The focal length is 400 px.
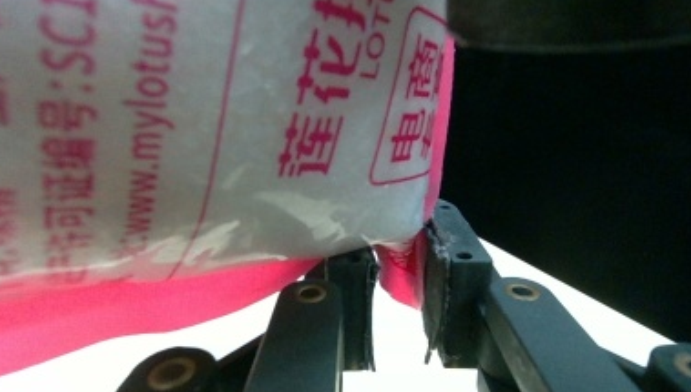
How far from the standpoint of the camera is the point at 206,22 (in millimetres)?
47

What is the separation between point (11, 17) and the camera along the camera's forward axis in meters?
0.04

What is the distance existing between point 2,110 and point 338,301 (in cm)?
5.2

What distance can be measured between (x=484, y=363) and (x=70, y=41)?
82 mm

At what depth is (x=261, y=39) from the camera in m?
0.05

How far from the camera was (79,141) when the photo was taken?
0.154 feet

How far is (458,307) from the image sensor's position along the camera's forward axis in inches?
3.04

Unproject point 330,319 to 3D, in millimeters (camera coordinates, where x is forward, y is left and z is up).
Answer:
(65, 2, -20)

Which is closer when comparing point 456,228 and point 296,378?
point 296,378

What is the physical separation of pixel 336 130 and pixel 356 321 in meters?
0.04

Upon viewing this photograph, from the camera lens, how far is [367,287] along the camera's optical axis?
0.08m

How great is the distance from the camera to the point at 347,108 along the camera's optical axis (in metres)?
0.06

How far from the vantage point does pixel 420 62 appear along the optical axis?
0.06m

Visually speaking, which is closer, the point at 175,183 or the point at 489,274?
the point at 175,183

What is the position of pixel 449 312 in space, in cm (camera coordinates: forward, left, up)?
(7.8, -2.1, -2.3)

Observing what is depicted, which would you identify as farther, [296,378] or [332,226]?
[332,226]

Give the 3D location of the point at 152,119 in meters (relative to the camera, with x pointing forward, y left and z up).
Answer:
(0.049, 0.024, 0.009)

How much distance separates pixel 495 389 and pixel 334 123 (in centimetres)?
5.5

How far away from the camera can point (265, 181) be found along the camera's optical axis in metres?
0.06
